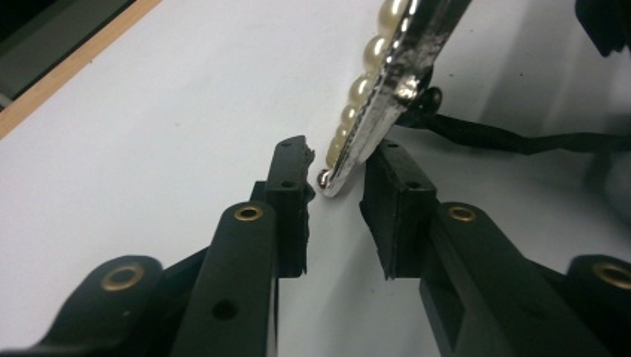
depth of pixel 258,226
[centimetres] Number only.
7.2
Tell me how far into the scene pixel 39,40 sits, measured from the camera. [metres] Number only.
1.320
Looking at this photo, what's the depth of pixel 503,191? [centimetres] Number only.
12.8
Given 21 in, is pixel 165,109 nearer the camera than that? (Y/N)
Y.
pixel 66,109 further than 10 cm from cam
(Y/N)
Y.
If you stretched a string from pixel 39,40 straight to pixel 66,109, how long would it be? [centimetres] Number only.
151.4
